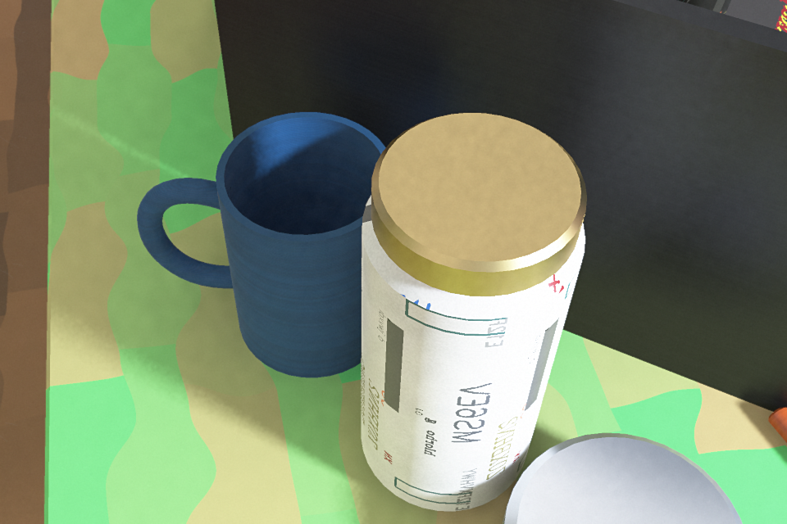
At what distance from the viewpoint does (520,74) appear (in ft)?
1.121

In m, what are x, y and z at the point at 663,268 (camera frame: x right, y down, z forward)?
(0.103, 0.003, 0.379)

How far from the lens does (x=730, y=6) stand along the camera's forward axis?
1.220 feet

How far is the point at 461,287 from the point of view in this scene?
0.269 metres

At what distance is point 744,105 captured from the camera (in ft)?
1.019

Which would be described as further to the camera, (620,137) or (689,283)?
(689,283)

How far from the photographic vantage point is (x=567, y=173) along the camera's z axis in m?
0.283

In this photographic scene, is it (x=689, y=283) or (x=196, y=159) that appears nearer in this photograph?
(x=689, y=283)

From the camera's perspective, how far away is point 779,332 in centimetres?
37.7

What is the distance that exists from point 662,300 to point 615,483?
0.264 ft

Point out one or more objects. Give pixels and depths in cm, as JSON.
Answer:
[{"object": "mug", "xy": [273, 268], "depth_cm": 36.0}]

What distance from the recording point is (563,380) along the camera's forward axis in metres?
0.418

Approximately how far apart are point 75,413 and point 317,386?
0.098m

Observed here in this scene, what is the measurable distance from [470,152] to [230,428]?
17.4 cm

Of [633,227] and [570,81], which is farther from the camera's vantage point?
[633,227]

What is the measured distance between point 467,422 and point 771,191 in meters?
0.127

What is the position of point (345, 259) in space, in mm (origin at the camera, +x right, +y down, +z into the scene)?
(-17, -1, 359)

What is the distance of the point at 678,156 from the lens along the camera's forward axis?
0.337 meters
